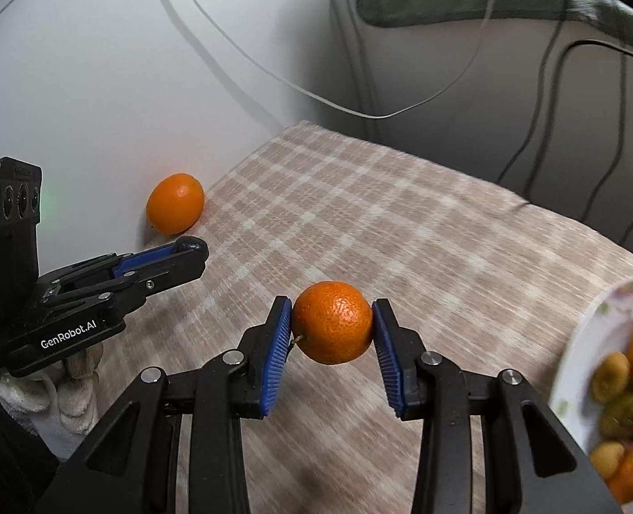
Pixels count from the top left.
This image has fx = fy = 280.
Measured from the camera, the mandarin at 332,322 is 0.104 m away.
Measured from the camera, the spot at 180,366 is 0.193 m away.
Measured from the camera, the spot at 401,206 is 0.223 m away.
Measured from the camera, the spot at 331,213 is 0.244 m away.
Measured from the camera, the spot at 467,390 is 0.068 m away.
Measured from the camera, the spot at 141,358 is 0.208 m away.
